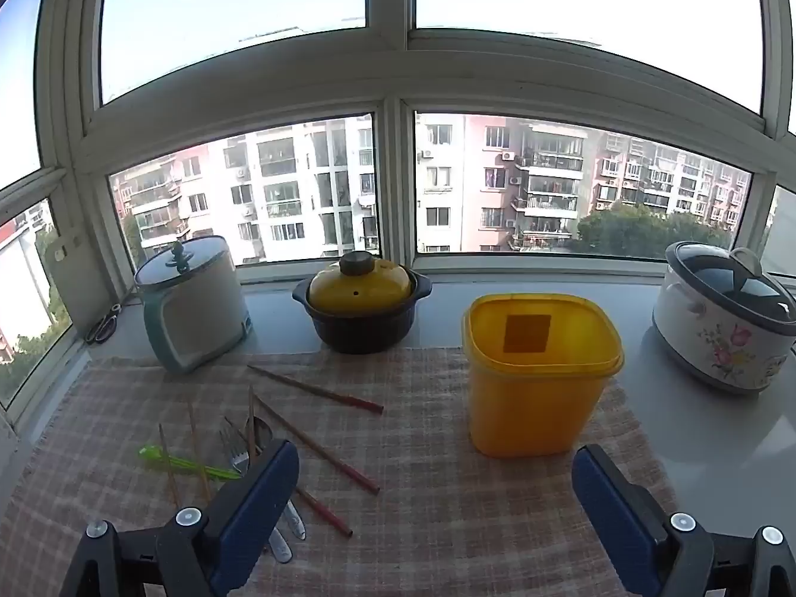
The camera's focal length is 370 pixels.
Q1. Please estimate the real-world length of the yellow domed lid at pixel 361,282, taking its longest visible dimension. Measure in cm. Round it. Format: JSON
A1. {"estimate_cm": 14}

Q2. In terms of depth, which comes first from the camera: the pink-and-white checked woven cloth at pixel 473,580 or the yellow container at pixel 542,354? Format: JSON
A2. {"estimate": "pink-and-white checked woven cloth"}

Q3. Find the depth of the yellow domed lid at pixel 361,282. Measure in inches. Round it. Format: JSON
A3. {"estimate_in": 19}

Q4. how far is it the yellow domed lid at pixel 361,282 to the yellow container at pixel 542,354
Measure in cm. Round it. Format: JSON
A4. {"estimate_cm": 25}

